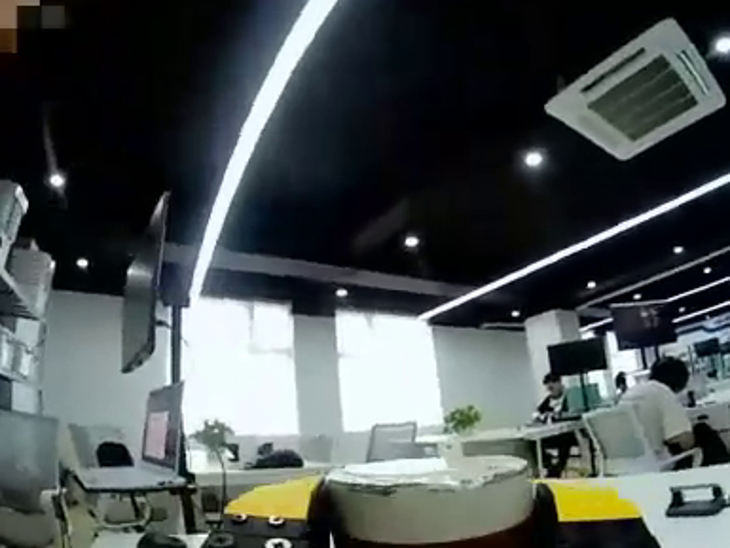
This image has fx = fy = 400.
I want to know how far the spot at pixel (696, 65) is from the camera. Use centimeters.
150 centimeters
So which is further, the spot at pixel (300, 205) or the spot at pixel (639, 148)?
the spot at pixel (300, 205)
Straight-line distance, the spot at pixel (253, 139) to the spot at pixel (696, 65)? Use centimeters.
274 centimeters
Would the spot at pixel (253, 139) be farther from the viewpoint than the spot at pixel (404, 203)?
no
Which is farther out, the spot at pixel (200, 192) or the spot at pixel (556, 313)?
the spot at pixel (556, 313)
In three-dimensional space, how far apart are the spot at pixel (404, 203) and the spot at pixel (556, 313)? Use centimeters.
314 centimeters
